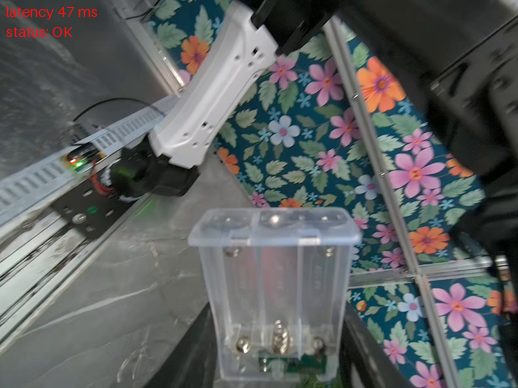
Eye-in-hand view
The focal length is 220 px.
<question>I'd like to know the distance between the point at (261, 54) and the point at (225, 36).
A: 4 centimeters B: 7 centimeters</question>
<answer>A</answer>
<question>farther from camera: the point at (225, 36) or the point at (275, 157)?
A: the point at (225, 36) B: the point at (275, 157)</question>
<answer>B</answer>
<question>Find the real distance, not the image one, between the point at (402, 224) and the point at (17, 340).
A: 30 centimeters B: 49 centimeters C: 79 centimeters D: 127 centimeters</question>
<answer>C</answer>
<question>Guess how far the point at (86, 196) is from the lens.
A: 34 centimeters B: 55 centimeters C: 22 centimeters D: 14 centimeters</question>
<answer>A</answer>
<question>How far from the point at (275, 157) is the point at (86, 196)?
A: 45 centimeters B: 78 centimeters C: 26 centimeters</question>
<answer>A</answer>
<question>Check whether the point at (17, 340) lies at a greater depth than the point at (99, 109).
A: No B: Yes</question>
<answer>A</answer>
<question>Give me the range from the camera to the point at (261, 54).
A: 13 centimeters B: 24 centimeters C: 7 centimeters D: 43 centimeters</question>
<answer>B</answer>
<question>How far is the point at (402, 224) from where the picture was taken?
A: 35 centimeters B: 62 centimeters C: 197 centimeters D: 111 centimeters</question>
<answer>B</answer>
